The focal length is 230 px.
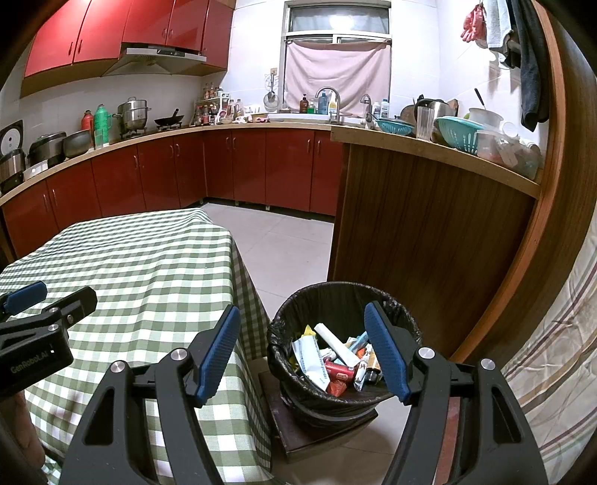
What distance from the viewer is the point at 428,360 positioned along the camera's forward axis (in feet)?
0.22

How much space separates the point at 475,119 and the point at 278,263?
47.82 inches

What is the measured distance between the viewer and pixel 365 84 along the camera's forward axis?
5.347 feet

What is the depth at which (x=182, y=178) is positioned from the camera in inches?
65.16

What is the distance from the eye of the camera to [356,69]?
1.58m

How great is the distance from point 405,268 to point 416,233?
0.366ft

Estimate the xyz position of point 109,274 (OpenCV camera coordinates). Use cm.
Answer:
(-31.3, 3.7, 27.6)

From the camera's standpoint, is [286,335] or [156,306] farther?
[286,335]

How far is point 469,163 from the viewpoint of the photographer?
1.262ft

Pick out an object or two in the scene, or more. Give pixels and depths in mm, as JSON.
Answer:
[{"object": "dark wooden stand", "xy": [298, 432], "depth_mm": 355}, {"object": "bin", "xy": [341, 298], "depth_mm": 392}, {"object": "trash", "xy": [335, 360], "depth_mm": 340}]

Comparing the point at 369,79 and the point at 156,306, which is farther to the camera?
the point at 369,79

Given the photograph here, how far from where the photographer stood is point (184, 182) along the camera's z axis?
5.565 feet

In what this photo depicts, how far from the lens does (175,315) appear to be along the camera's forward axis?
22.7 cm

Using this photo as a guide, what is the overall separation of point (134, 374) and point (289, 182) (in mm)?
1762

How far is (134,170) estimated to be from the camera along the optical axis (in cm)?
117.9

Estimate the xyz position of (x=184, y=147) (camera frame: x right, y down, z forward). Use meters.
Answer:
(-0.962, -0.854, 1.562)

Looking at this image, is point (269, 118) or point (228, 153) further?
point (269, 118)

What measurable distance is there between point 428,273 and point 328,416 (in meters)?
0.47
